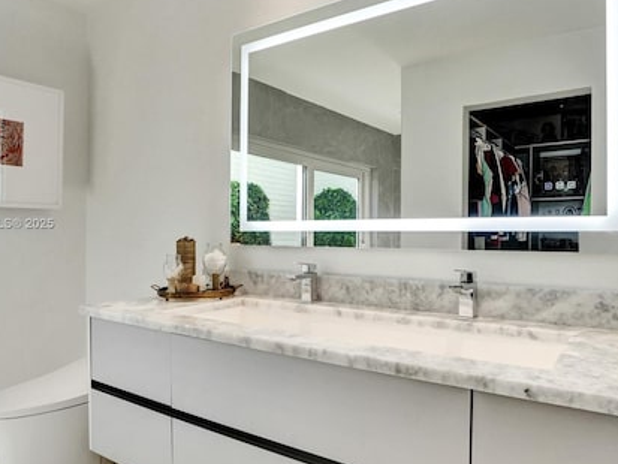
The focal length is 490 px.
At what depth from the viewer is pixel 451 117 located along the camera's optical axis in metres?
1.52

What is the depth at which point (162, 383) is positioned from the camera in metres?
1.51

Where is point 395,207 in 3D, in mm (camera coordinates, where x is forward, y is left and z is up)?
(1646, -298, 84)

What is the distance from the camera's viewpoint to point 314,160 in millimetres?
1876

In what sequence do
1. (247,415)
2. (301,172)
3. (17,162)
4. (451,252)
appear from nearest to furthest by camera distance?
(247,415)
(451,252)
(301,172)
(17,162)

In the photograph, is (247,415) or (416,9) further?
(416,9)

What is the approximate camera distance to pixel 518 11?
139cm

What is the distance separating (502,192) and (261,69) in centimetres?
113

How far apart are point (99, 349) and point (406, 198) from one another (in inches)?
46.0

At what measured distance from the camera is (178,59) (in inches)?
93.2

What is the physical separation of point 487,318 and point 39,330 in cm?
236

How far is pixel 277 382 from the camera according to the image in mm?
1203

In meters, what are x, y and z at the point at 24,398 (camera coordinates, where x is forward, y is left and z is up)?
(2.10, 1.15, -0.68)

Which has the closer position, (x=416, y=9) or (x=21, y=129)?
(x=416, y=9)

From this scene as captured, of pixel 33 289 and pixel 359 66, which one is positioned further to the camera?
pixel 33 289

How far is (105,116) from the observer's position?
2.75 m

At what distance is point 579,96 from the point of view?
1278 mm

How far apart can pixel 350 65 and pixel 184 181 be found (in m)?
1.00

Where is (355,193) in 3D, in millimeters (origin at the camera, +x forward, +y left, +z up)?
(1752, -170, 138)

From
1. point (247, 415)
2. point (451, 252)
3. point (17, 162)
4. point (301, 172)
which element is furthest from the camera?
point (17, 162)

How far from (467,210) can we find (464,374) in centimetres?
72

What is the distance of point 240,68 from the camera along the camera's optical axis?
82.6 inches

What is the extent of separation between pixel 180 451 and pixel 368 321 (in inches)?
26.6
